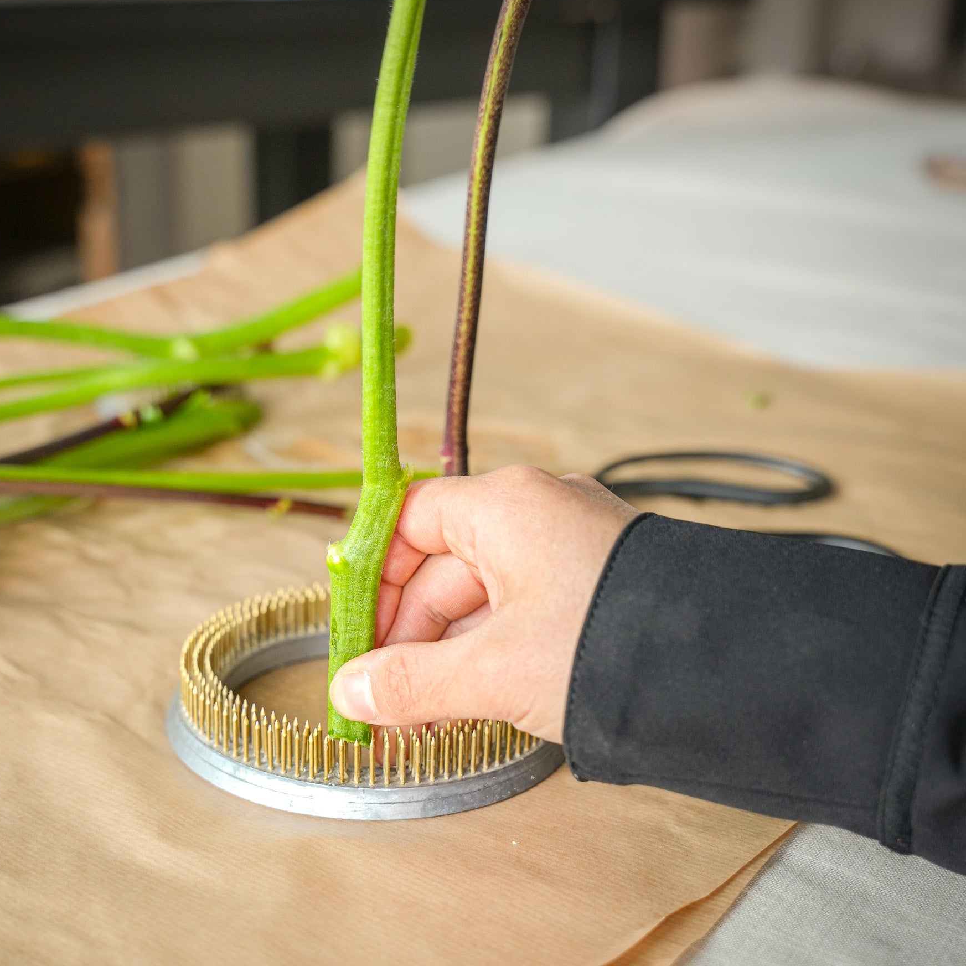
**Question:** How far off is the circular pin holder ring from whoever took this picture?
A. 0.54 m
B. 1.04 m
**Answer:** A. 0.54 m

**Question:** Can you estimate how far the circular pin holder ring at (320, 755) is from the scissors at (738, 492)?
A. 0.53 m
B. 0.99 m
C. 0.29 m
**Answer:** C. 0.29 m

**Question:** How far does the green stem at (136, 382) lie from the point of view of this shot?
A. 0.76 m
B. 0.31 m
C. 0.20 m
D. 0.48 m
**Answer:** A. 0.76 m

